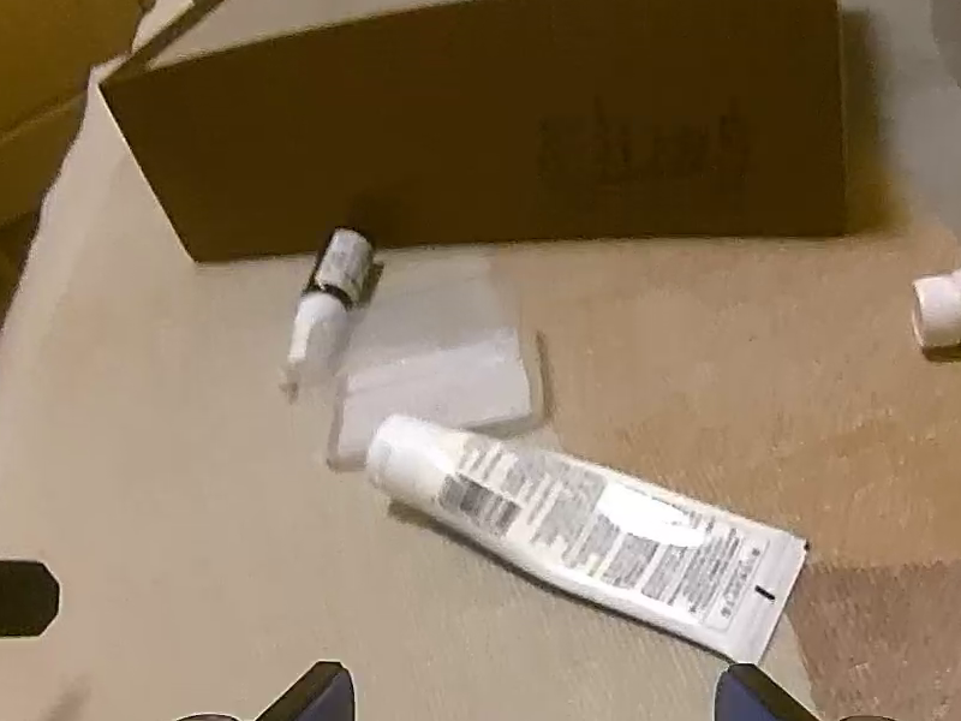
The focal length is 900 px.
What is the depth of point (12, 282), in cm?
157.0
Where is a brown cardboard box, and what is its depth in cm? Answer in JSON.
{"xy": [607, 49], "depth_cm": 31.0}
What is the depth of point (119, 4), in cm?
160.0
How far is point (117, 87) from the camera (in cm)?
37.6
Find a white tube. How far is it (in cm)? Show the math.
Pixel: (620, 543)
Edges: (371, 441), (784, 606)
Span in the image = √((784 - 371)² + (606 - 441)²) = 445 px
True span ≈ 14.0 cm
Depth = focal length × true span / span in the image = 900 × 14.0 / 445 = 28.3 cm
